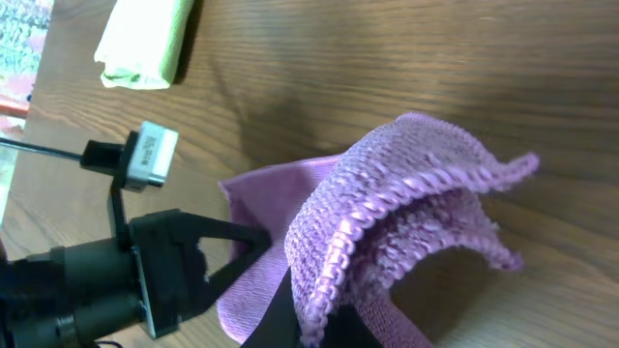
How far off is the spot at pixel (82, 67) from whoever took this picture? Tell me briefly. It's about 20.7 inches away.
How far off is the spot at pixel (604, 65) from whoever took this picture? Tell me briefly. It's about 6.2 inches away.
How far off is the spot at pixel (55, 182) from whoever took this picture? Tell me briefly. It's about 20.9 inches away.
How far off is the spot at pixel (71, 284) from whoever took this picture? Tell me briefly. It's about 6.3 inches away.
